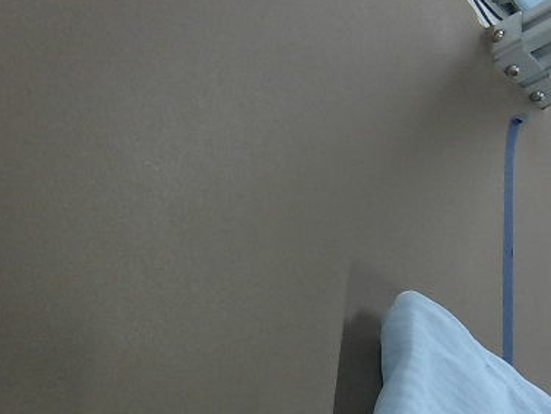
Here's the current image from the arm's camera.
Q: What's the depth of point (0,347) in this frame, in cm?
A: About 20.0 cm.
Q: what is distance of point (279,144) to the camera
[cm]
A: It's 31.4 cm away.
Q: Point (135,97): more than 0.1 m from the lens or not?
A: Yes
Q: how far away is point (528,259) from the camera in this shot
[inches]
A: The depth is 17.2 in.
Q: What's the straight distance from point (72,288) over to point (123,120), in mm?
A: 71 mm or so.
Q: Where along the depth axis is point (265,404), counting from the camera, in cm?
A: That's 26.0 cm.
